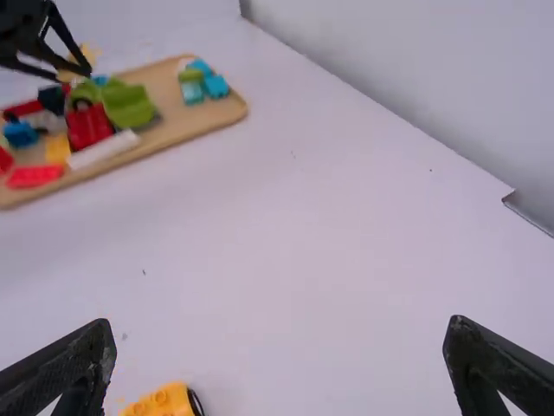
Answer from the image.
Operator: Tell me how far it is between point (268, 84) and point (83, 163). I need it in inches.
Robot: 12.6 in.
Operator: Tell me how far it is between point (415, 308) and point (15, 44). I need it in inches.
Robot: 18.5 in.
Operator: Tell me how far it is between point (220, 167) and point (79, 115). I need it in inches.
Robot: 9.7 in.
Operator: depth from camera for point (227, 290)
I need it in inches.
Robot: 12.8 in.
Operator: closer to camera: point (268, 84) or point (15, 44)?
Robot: Point (15, 44).
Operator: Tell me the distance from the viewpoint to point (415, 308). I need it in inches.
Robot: 11.8 in.
